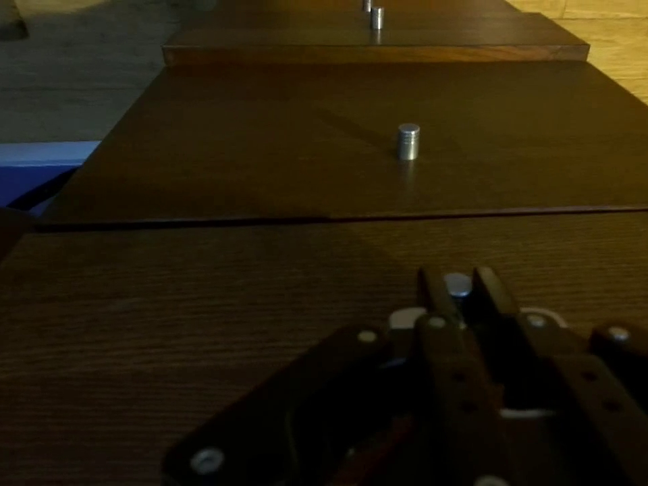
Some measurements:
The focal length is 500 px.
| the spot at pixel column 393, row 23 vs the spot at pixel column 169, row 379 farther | The spot at pixel column 393, row 23 |
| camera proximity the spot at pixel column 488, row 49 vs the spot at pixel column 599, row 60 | The spot at pixel column 488, row 49 |
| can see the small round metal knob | 1 |
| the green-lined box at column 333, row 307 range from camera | Not in this picture |
